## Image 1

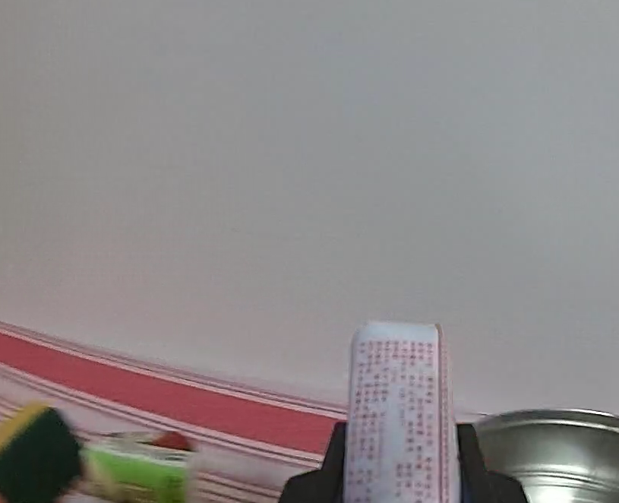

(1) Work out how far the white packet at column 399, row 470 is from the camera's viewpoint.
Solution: 85 mm
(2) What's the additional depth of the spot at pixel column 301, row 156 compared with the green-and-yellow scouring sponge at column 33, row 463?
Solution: 142 mm
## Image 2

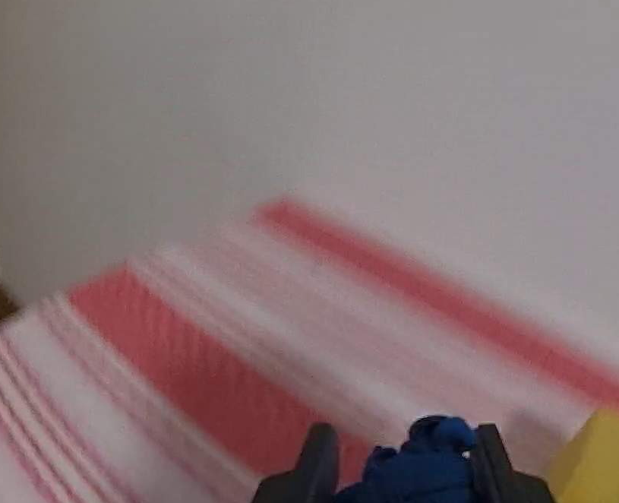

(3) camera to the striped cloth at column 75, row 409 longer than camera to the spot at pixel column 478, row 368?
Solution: no
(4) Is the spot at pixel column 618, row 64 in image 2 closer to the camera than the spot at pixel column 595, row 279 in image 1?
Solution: yes
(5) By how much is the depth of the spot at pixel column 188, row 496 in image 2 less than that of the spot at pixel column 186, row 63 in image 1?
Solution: 213 mm
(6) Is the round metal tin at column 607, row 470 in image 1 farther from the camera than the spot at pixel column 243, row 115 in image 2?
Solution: no
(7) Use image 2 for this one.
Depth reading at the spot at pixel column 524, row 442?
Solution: 203 mm
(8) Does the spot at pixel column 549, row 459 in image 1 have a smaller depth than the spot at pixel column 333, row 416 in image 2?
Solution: no
